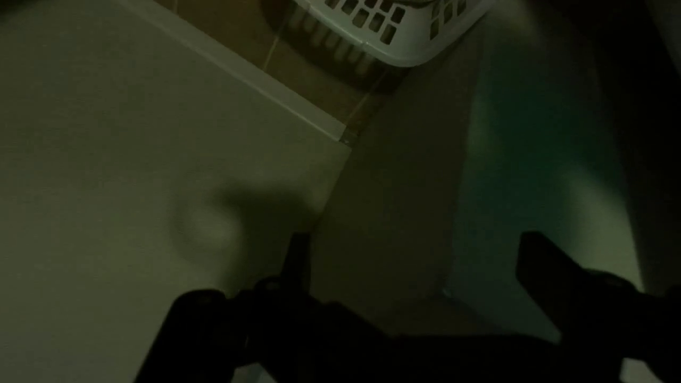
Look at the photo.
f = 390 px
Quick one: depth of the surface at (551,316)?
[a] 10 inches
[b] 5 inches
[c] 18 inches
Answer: b
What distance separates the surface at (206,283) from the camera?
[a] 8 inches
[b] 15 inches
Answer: b
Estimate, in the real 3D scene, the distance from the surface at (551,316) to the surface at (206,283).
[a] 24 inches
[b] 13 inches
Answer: b
